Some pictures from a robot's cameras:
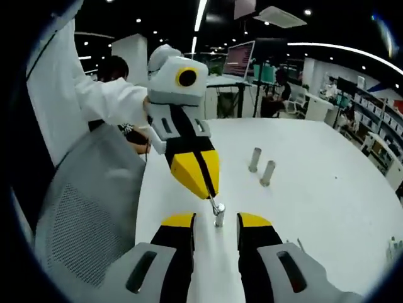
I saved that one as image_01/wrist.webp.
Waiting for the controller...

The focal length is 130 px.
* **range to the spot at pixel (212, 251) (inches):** 7.1
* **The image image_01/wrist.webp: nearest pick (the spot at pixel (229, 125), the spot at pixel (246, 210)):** spot at pixel (246, 210)
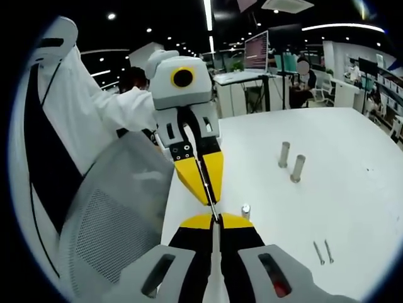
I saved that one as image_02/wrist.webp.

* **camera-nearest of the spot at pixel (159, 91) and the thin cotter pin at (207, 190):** thin cotter pin at (207, 190)
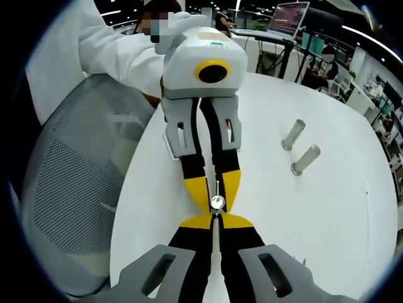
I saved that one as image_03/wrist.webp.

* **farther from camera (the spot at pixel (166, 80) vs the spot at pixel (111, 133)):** spot at pixel (111, 133)
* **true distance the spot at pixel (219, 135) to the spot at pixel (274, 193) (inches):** 5.1
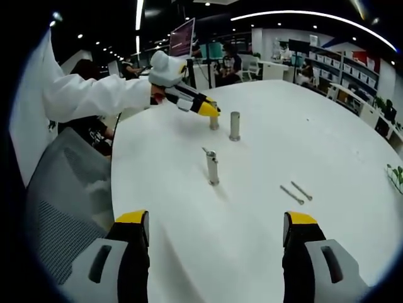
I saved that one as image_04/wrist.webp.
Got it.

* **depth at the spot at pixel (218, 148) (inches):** 11.2
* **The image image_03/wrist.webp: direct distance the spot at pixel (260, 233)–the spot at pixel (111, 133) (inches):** 12.3
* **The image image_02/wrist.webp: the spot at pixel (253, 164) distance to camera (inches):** 12.9
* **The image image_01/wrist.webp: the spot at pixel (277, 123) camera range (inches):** 24.2
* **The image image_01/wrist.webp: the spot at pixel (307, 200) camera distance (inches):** 9.8
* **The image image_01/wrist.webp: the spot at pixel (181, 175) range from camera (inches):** 4.8
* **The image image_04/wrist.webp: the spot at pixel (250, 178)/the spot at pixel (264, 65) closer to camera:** spot at pixel (250, 178)
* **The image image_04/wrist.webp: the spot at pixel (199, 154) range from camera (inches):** 10.9
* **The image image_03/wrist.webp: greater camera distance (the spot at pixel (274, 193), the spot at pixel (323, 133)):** spot at pixel (323, 133)
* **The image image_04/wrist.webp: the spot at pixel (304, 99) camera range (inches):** 19.9
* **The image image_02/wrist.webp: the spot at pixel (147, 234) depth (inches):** 9.0
